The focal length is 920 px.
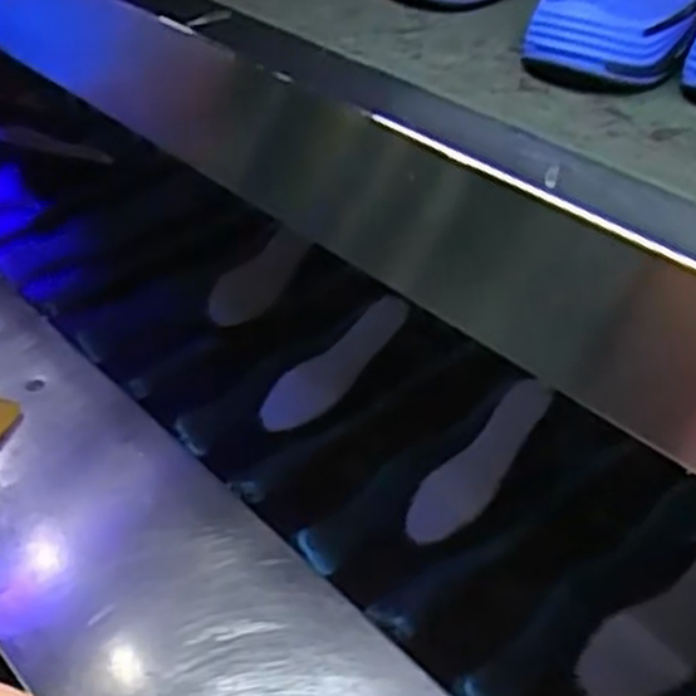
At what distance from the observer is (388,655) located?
0.71 m

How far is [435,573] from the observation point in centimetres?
81.5

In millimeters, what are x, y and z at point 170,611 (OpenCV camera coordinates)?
(-145, 214, 731)

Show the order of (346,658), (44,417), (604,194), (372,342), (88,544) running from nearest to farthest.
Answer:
1. (604,194)
2. (346,658)
3. (88,544)
4. (44,417)
5. (372,342)

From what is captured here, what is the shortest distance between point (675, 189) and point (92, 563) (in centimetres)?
56.9

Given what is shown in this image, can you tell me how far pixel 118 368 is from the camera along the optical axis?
1.02 meters

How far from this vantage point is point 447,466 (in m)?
0.89

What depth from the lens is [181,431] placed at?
93.4 cm

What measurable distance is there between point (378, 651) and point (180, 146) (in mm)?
407

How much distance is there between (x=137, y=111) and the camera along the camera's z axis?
25.03 inches

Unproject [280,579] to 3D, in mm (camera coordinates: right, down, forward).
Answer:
(-57, 193, 760)

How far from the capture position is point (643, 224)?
0.39 metres

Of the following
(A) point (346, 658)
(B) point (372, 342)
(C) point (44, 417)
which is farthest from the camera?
(B) point (372, 342)

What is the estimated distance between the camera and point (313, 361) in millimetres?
989

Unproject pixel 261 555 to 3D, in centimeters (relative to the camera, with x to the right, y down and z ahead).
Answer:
(-7.4, 17.7, 77.5)

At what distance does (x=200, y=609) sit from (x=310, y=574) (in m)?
0.10

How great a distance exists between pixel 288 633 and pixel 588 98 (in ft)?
1.48

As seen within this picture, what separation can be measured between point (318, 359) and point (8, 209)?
21.28 inches

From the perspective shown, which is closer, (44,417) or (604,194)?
(604,194)

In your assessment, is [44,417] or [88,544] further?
[44,417]

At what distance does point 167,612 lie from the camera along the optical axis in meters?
0.73

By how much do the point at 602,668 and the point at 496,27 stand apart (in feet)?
1.60

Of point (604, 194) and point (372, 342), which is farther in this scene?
point (372, 342)
